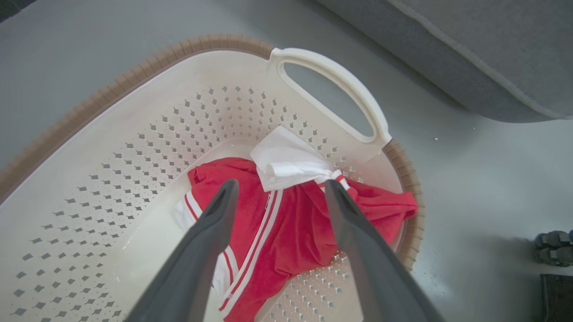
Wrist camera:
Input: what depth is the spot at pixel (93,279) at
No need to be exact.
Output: 24cm
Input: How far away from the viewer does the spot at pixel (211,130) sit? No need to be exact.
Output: 29cm
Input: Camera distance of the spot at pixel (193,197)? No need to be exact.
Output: 26cm
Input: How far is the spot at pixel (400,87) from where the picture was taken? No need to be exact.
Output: 38cm
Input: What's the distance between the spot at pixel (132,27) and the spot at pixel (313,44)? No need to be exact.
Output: 35cm
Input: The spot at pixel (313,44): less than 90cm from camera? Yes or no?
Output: yes
